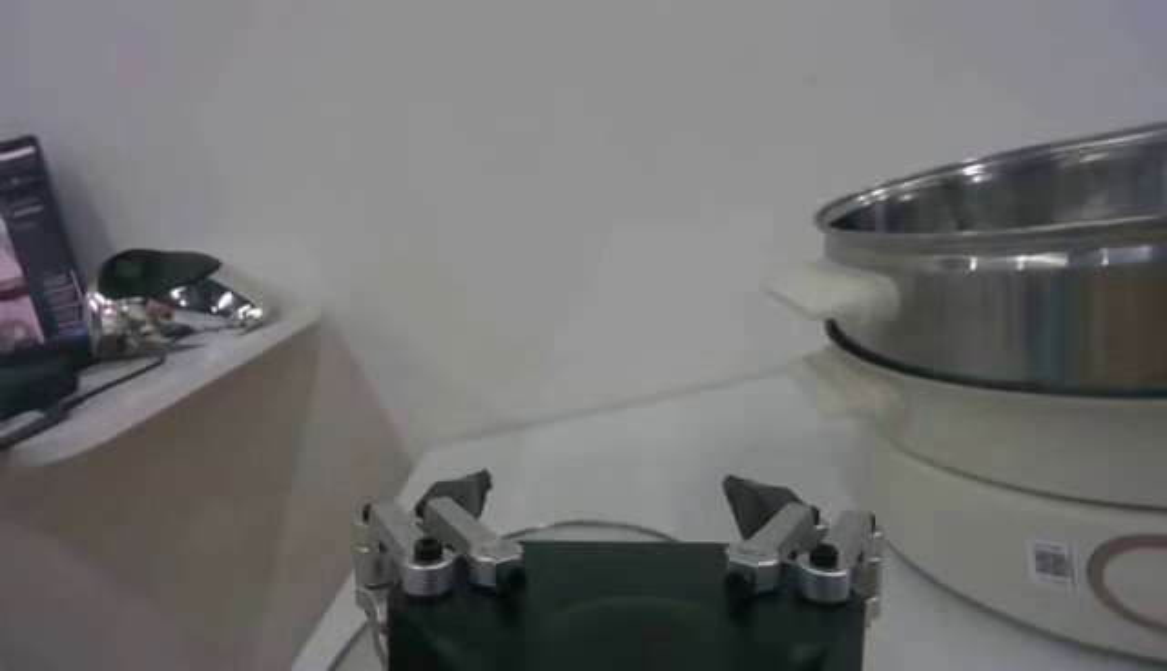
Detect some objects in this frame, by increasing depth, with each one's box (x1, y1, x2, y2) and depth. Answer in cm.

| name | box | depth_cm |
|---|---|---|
| shiny silver object | [817, 124, 1167, 396] | 24.8 |
| white electric cooker | [766, 124, 1167, 660] | 26.9 |
| shiny silver object | [86, 266, 274, 359] | 66.5 |

